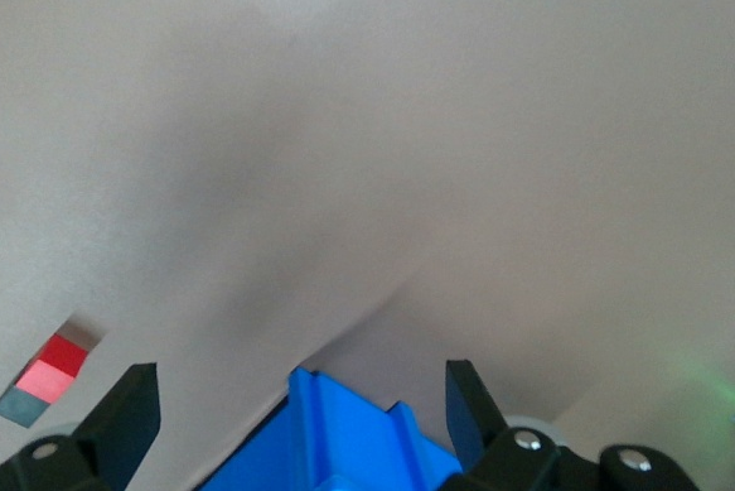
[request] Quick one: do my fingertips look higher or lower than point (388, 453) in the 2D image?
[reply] higher
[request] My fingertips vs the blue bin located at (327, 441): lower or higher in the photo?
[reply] higher
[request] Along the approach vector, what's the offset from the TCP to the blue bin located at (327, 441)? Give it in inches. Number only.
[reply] 8.3
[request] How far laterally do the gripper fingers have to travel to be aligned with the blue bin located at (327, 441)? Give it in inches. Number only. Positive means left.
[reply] -0.3
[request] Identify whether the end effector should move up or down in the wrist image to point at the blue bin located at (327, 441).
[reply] down
